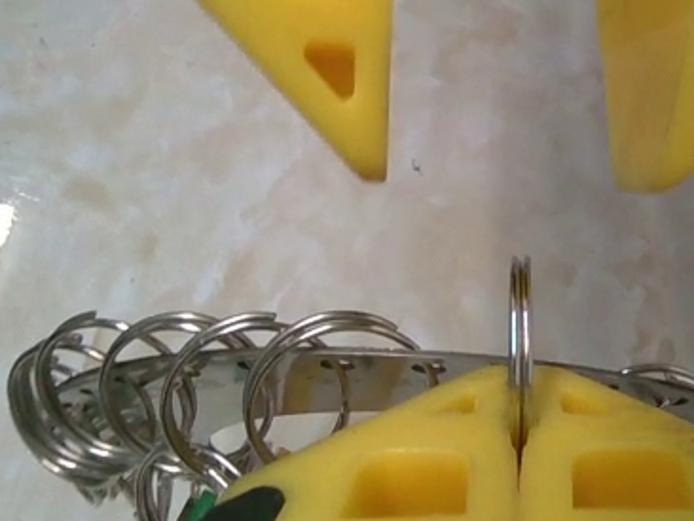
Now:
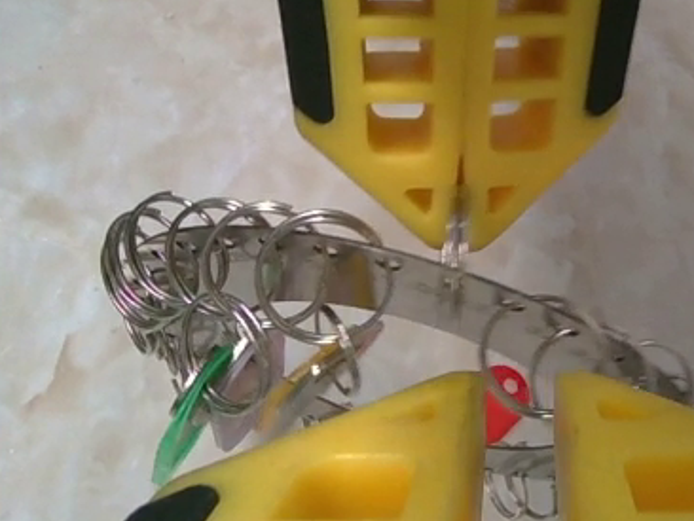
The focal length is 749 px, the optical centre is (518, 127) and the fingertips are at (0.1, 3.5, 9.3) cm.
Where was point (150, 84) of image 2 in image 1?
[205, 68]
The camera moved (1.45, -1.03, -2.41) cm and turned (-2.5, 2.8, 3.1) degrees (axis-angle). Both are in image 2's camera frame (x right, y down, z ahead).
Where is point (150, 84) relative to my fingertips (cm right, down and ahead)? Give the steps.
In image 1: (205, 68)
Lens distortion: small
With the camera's turn undone = (205, 68) rotated by (2.5, -2.8, -3.1) degrees = (156, 52)
Shift in y = 52 - 84 = -32 px
Pixels from centre = 52 - 127 = -75 px
Depth = (focal length * move down - pixels from centre * move ahead) / shift = (749 * (-1.03) - (-75) * (-2.41)) / (-32) = (-771.47 - 180.75) / (-32) = -952.22 / (-32) = 29.8 cm
Right of the camera: about -14.8 cm
Down from the camera: about -1.7 cm
From the fingertips = (right, down, depth) - fingertips = (-14.8, -1.7, 29.8) - (0.1, 3.5, 9.3) = (-14.9, -5.2, 20.5) cm
Would closing now pinch that exact spot? no
